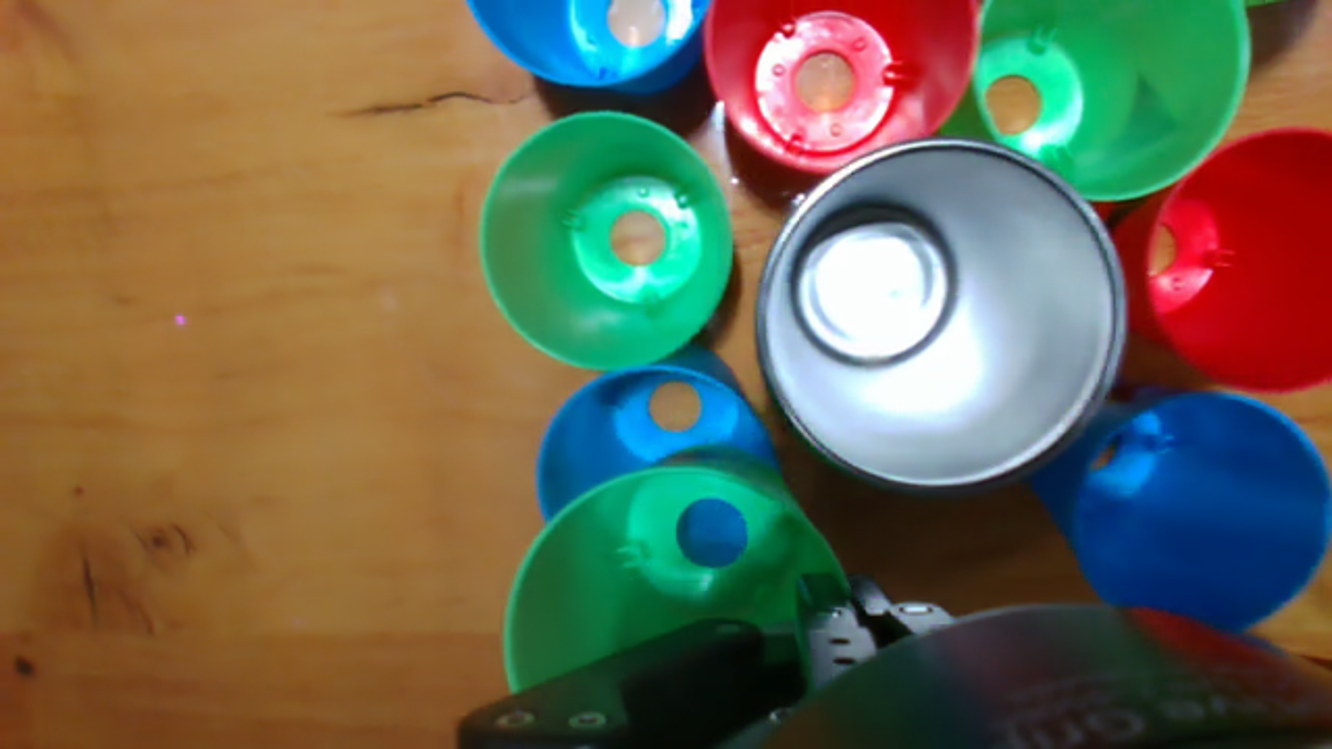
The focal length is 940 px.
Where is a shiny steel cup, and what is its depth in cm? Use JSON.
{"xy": [941, 294], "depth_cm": 36.4}
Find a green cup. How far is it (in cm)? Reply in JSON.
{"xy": [608, 311], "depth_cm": 36.1}
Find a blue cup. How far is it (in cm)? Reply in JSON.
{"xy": [1187, 492], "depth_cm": 34.9}
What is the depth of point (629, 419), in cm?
38.1
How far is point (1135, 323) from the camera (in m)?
0.309
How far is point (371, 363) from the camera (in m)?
0.388
